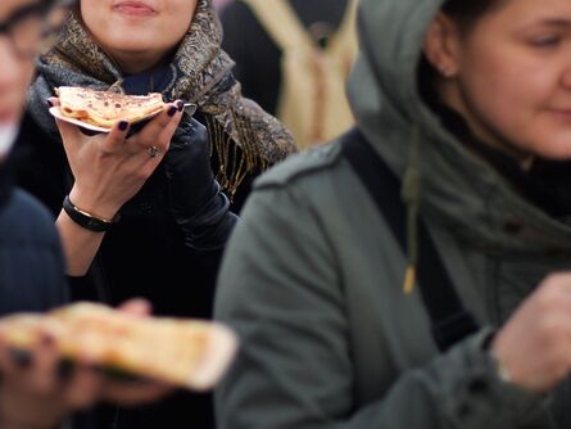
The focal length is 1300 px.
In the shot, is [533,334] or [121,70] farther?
[121,70]

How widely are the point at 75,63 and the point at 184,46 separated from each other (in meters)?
0.29

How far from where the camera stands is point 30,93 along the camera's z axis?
3.26 m

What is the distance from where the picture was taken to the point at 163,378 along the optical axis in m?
1.57

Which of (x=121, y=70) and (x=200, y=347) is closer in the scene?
(x=200, y=347)

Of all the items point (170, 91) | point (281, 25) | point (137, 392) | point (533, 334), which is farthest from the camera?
point (281, 25)

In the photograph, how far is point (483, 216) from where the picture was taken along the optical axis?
2223 millimetres

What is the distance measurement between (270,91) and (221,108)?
2563 mm

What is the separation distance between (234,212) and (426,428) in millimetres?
1406

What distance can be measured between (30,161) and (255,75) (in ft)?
9.22

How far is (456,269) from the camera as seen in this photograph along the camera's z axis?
2261 mm

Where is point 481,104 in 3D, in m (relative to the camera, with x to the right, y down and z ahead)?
(0.34, -0.19, 2.28)

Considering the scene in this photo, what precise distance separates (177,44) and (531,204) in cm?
142

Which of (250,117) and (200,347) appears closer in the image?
(200,347)

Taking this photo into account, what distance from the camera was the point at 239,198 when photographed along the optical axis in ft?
11.3

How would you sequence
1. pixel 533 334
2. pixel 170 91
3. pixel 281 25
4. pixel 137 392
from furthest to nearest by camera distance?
pixel 281 25 → pixel 170 91 → pixel 533 334 → pixel 137 392

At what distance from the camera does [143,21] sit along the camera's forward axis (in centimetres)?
332

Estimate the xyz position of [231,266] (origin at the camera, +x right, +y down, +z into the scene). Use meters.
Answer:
(-0.09, 0.09, 2.26)

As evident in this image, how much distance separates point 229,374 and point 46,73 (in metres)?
1.33

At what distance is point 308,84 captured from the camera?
232 inches

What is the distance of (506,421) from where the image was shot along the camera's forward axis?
2.03 meters

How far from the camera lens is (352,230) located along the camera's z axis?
2.22m

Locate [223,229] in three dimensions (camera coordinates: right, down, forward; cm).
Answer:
(-15, 4, 314)
